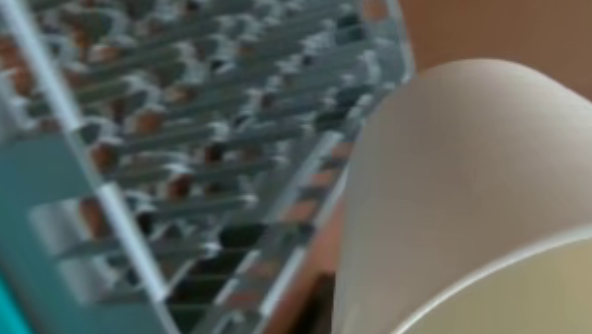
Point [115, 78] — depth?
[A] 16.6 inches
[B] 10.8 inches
[A] 16.6 inches
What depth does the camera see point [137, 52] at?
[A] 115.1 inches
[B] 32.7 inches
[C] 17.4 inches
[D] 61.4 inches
[C] 17.4 inches
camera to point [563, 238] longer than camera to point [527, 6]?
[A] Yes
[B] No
[B] No
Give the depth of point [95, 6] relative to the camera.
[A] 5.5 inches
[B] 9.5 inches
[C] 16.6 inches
[C] 16.6 inches
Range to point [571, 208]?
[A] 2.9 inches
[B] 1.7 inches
[A] 2.9 inches
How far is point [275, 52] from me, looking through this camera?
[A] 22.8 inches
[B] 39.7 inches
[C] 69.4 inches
[A] 22.8 inches
